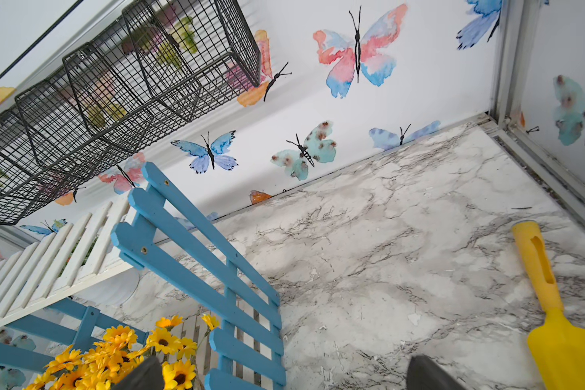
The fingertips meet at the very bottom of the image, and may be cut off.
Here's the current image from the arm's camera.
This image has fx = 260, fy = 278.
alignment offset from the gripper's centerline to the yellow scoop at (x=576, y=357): right by 286 millimeters, down by 127 millimeters
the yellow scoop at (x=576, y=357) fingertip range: 331 millimeters
